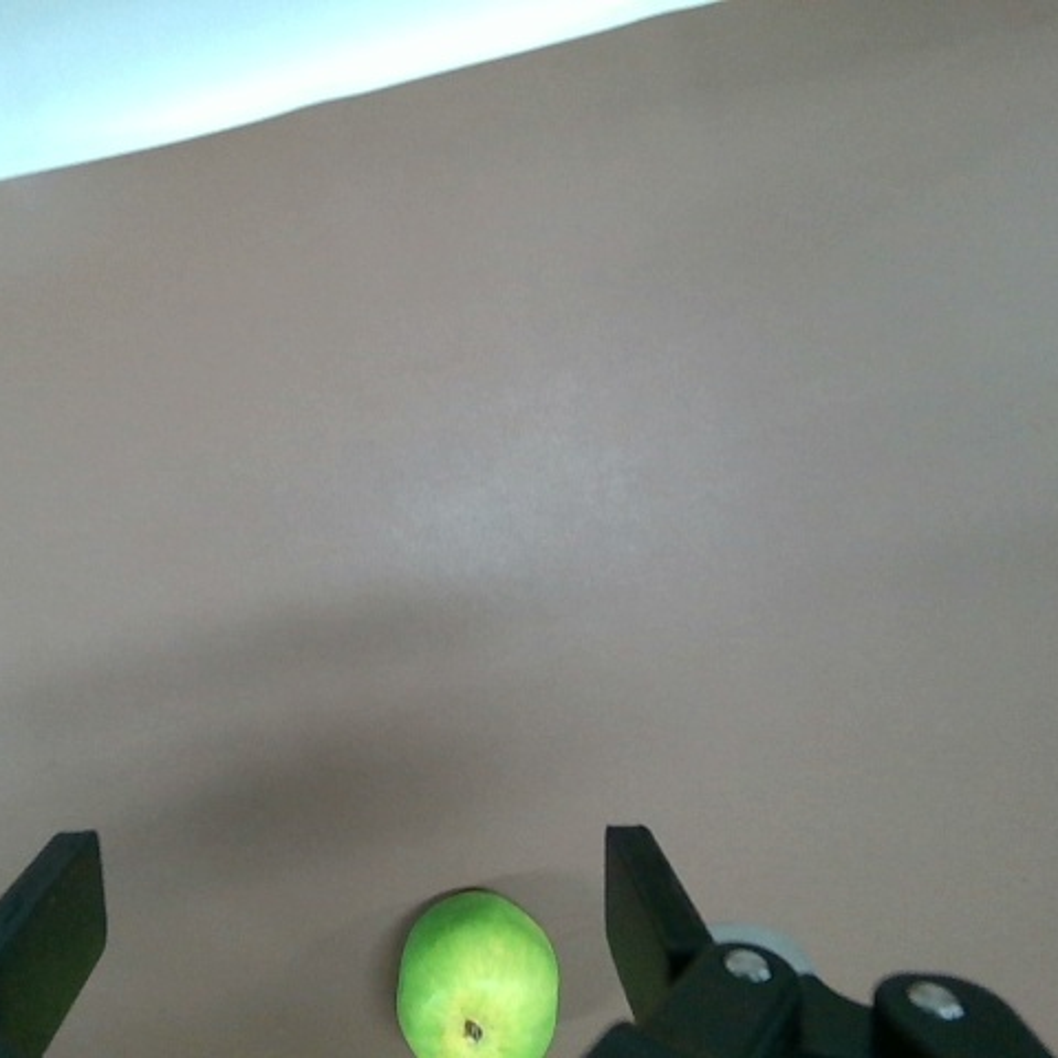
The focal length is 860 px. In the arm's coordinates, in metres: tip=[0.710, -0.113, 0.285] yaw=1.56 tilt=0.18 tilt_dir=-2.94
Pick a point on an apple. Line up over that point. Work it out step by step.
Apple: pixel (477, 997)
Going straight down, the gripper lands at: (406, 677)
Gap right in the picture ≈ 0.032 m
Gap up in the picture ≈ -0.136 m
Picture right, in the arm's axes = (cos(yaw), sin(yaw)) = (cos(1.56), sin(1.56)) = (0.011, 1.000)
Picture up, in the arm's axes = (-sin(yaw), cos(yaw)) = (-1.000, 0.011)
Move = gap right × picture right + gap up × picture up = 0.032 × (0.011, 1.000) + (-0.136) × (-1.000, 0.011) = (0.136, 0.031) m
Target = tip + move = (0.710, -0.113) + (0.136, 0.031) = (0.846, -0.082) m
Length of the move = √(0.136² + 0.031²) = 0.139 m
Lined up before the move (within 0.02 m)? 0.139 ≥ 0.02, so no
